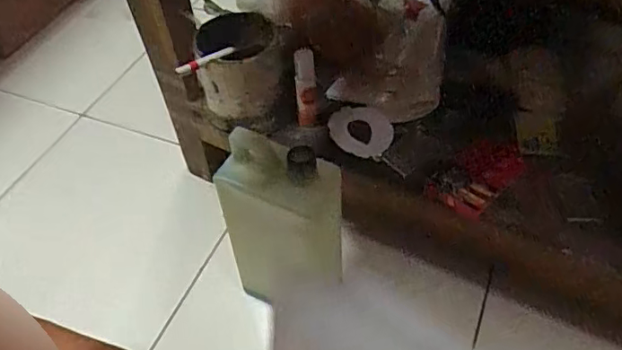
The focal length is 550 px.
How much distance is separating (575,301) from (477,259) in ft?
0.317

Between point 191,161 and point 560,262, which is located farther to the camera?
point 191,161

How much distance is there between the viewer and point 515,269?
0.502 meters

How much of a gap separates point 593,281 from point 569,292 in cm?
2.5

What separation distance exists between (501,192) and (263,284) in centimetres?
24.9

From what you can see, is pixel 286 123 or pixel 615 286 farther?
pixel 286 123

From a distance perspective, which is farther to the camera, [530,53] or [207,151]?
[207,151]

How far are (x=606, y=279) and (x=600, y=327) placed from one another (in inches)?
2.33

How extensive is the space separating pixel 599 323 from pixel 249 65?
40.2 centimetres

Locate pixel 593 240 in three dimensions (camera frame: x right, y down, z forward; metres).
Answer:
(0.242, 0.056, 0.468)

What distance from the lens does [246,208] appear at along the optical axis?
18.19 inches

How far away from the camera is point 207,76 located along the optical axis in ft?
1.682

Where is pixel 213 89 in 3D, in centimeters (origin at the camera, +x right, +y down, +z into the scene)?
(-9.5, -8.3, 52.8)

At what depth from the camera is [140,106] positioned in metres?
0.778

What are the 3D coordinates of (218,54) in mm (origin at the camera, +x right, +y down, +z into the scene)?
(-89, -116, 520)

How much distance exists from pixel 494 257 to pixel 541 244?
0.043 metres

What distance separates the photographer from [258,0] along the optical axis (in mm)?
692

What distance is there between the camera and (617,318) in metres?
0.493

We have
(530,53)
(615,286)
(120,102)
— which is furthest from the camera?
(120,102)

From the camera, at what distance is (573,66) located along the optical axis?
21.15 inches

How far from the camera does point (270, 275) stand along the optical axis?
53.9 cm

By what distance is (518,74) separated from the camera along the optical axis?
565 mm

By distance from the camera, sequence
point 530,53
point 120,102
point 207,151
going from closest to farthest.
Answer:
point 530,53 < point 207,151 < point 120,102
